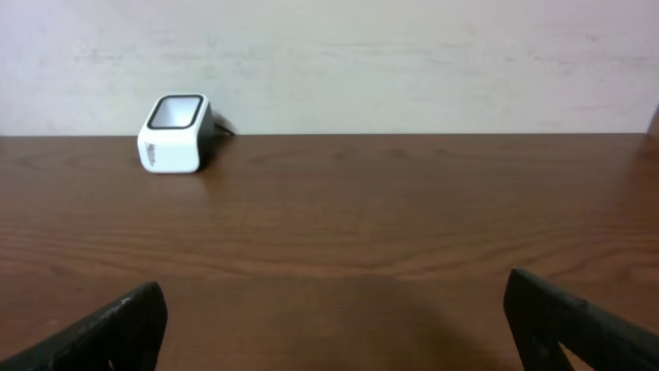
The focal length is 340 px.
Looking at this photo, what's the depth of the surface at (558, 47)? Maybe 533 mm.
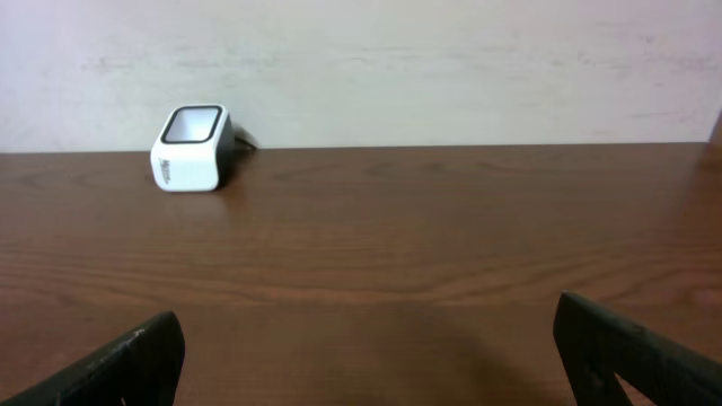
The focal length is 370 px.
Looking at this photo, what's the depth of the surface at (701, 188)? Maybe 472 mm.
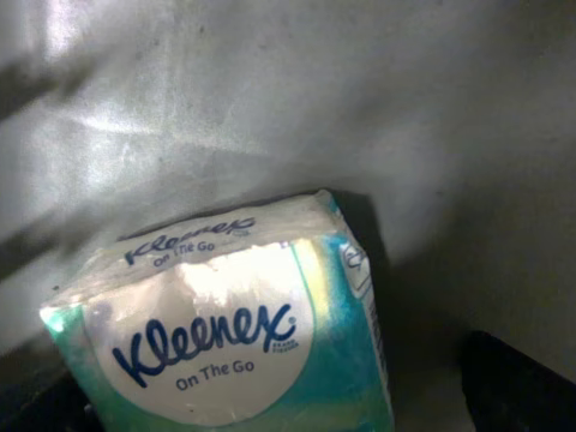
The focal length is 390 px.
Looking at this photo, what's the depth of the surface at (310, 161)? Maybe 80 mm.
